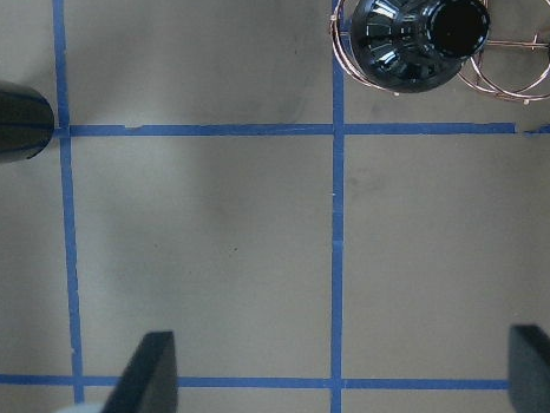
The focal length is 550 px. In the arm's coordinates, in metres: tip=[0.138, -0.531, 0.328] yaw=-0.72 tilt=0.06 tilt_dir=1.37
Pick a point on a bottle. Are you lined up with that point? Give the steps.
Bottle: at (417, 27)
Spot straight below the gripper: (323, 181)
Offset right in the image ≈ 0.039 m
Offset up in the image ≈ 0.101 m
Image right, in the arm's axes = (cos(yaw), sin(yaw)) = (cos(-0.72), sin(-0.72)) = (0.752, -0.659)
Image up, in the arm's axes = (-sin(yaw), cos(yaw)) = (0.659, 0.752)
Move = offset right × image right + offset up × image up = 0.039 × (0.752, -0.659) + 0.101 × (0.659, 0.752) = (0.096, 0.050) m
Target = tip + move = (0.138, -0.531) + (0.096, 0.050) = (0.234, -0.481) m
Length of the move = √(0.096² + 0.050²) = 0.108 m
Lined up (within 0.02 m)? 0.108 ≥ 0.02, so no
